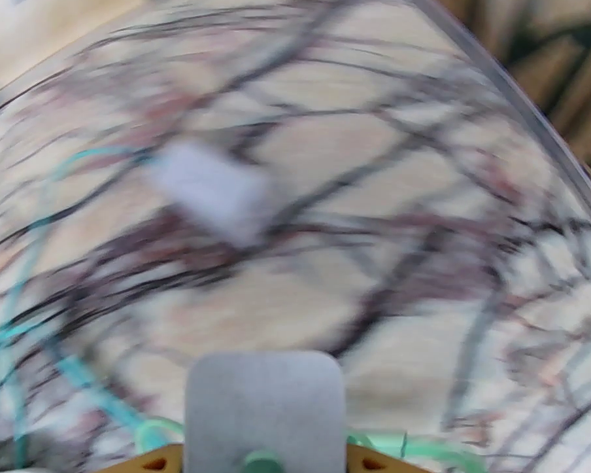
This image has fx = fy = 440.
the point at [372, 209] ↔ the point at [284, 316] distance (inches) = 3.0
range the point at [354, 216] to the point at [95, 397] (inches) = 7.1
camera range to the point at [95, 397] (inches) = 8.7
